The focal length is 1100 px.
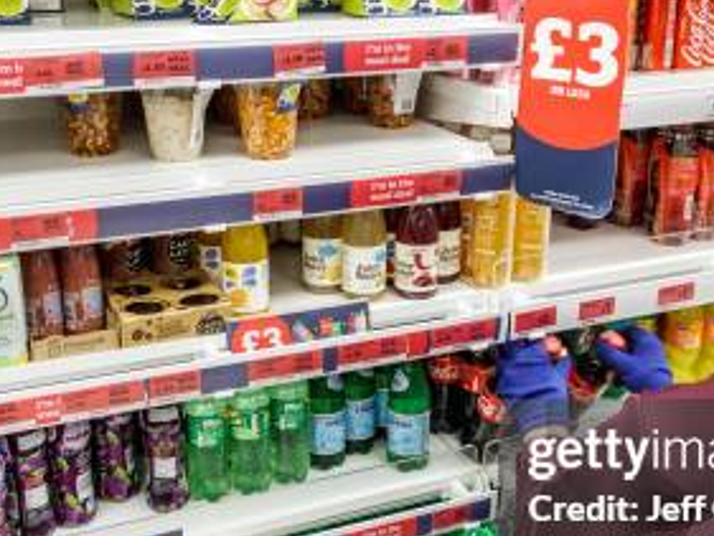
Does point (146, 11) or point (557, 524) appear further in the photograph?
point (146, 11)

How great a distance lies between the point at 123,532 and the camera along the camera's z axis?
227 cm

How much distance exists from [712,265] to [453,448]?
0.79 metres

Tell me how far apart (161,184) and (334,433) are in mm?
783

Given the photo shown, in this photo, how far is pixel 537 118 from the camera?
7.31 ft

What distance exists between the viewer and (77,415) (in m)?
2.07

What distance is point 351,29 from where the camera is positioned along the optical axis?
2160 mm

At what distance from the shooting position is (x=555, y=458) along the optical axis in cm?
144

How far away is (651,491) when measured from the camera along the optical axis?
135 centimetres

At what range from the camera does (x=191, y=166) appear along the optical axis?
86.4 inches

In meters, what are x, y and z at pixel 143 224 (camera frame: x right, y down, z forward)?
(-0.39, -0.08, 2.02)

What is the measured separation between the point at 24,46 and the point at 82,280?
51 centimetres

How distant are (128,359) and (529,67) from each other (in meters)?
0.99

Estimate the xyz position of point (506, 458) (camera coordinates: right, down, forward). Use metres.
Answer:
(0.29, 0.37, 2.13)

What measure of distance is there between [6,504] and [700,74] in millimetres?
1831

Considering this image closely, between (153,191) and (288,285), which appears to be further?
(288,285)

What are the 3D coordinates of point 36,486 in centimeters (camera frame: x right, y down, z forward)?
(-65, 44, 221)

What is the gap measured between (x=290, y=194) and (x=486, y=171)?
1.44 feet

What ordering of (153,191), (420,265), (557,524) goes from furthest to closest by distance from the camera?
(420,265), (153,191), (557,524)

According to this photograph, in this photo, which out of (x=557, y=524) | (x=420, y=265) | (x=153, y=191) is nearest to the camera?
(x=557, y=524)

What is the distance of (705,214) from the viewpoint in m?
2.87

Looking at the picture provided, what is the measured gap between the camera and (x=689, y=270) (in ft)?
8.81
